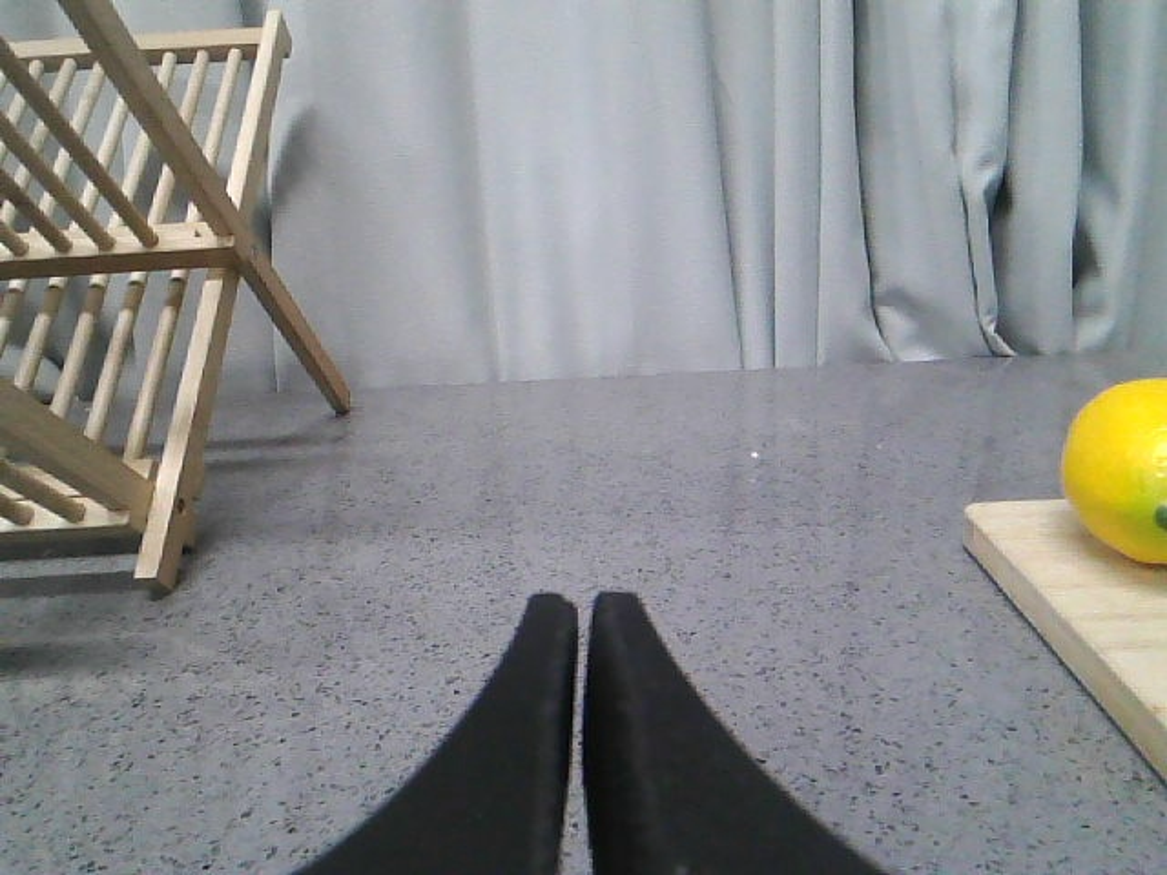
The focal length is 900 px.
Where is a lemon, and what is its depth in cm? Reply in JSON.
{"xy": [1125, 467], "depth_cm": 31.2}
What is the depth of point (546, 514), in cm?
45.9
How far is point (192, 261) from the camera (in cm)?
47.4
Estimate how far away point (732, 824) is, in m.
0.07
